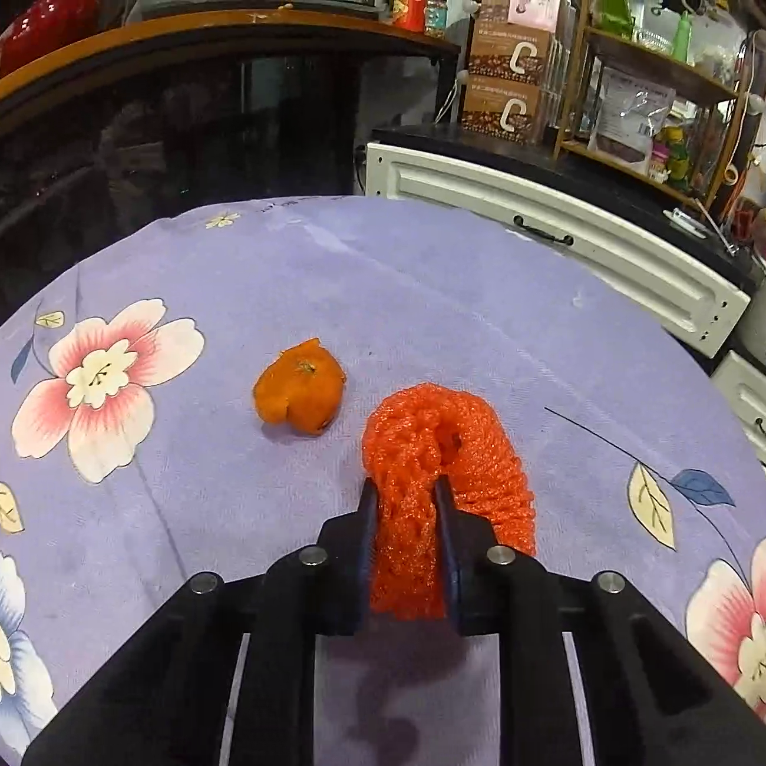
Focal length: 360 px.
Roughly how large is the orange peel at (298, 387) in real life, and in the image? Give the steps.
Real size ≈ 4.1 cm
Edge pixels: (272, 362), (333, 421)
Size in the image = √((333 - 272)² + (421 - 362)²) = 85 px
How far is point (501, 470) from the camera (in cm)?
12.9
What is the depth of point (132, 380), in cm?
17.4
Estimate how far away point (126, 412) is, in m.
0.159
